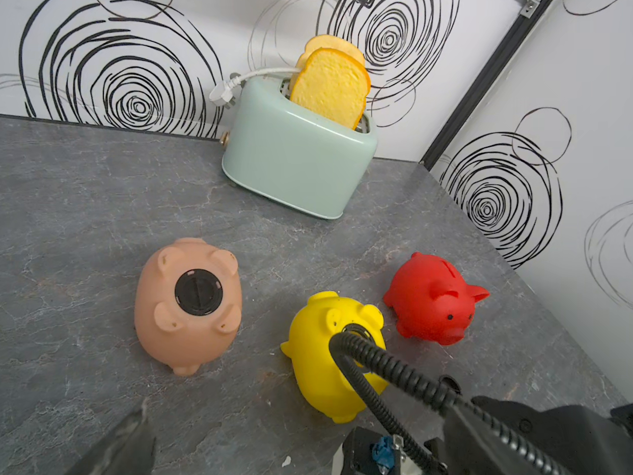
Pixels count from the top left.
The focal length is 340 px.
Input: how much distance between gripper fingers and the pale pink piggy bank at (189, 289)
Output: 9.6 in
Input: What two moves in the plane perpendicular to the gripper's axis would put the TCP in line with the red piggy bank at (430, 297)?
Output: 6.9 in to the right and 7.6 in down
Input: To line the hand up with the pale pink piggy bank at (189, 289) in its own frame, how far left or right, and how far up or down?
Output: 3.9 in to the left and 4.1 in down
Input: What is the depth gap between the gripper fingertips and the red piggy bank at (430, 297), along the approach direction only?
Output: 11.9 in
